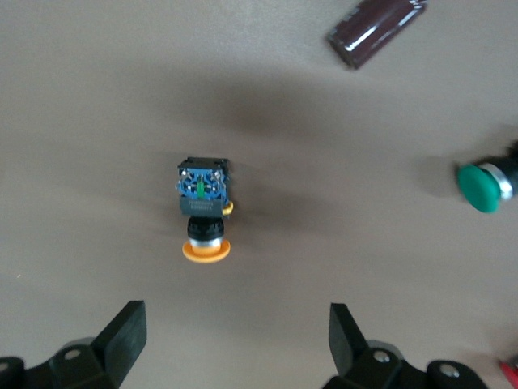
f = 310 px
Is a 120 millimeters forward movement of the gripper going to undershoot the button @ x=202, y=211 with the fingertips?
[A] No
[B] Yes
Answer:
A
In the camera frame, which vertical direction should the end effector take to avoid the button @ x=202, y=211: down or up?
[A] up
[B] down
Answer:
B
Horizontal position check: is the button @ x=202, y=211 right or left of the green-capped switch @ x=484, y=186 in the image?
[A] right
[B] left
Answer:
B
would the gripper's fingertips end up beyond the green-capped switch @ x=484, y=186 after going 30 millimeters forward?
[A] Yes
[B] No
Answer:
B
